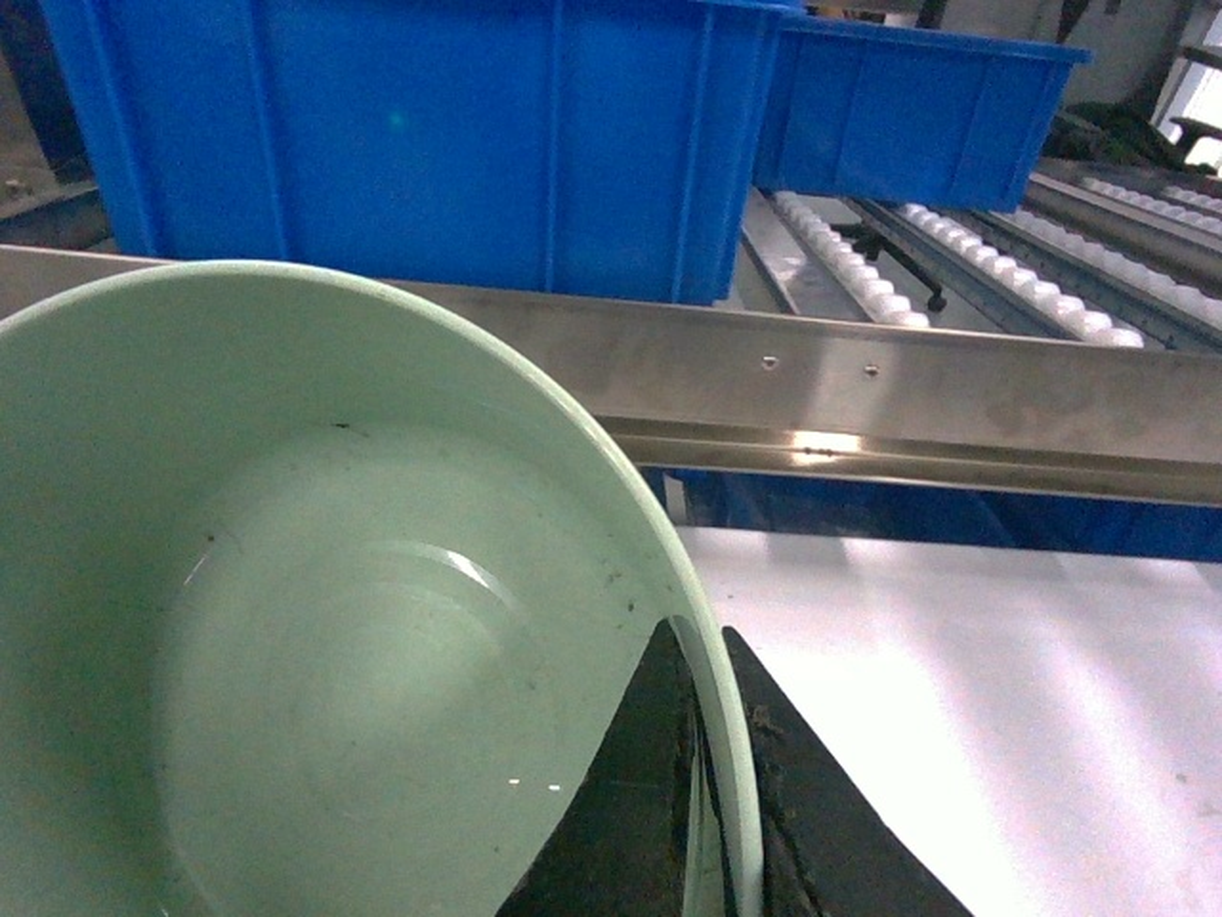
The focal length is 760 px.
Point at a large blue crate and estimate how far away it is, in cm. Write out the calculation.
Pixel: (527, 144)
Opposite edges: (90, 151), (753, 151)
Apparent span = 753 − 90 = 663 px
Real span ≈ 32.7 cm
Distance from the camera = focal length × real span / apparent span = 760 × 32.7 / 663 = 37.5 cm
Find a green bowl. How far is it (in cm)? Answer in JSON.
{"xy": [337, 577], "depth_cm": 12.0}
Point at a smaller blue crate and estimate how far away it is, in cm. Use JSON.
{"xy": [930, 142], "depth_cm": 85.8}
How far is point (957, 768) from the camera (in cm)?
42.1
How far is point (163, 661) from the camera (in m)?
0.122
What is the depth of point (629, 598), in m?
0.103
